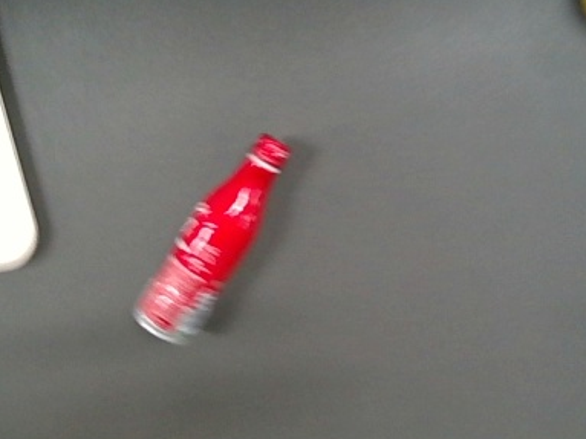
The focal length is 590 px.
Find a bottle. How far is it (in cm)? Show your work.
Position in the image: (175, 305)
Endpoints: (156, 335), (275, 140)
Size in pixels = sqrt((275 - 156)^2 + (335 - 140)^2) = 228 px
Real size: about 19.1 cm
Depth = focal length * real size / size in pixels = 590 * 19.1 / 228 = 49.4 cm
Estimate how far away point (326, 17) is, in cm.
46.1
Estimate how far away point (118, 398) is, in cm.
53.8
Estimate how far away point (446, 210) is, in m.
0.485
